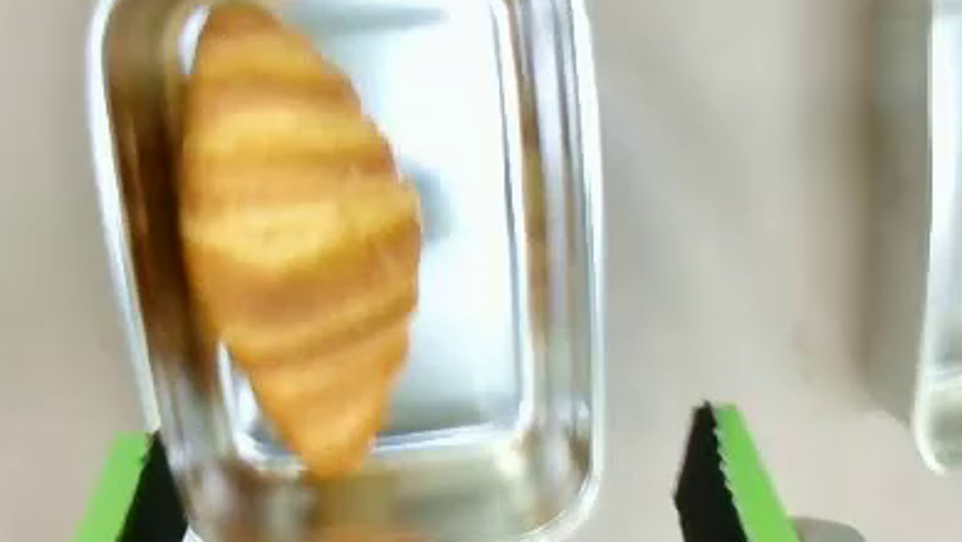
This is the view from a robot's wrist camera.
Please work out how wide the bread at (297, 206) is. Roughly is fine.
around 7 centimeters

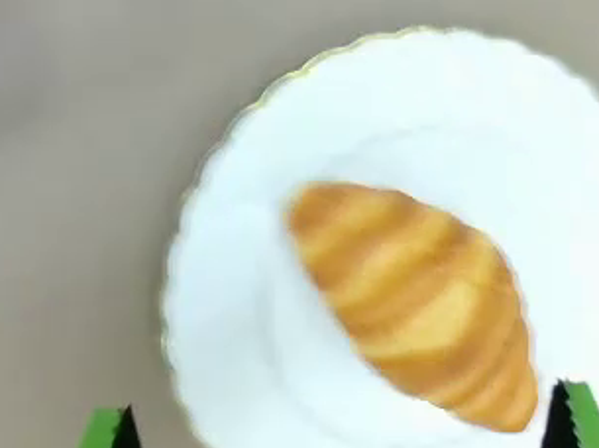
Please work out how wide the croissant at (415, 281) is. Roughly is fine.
around 7 centimeters

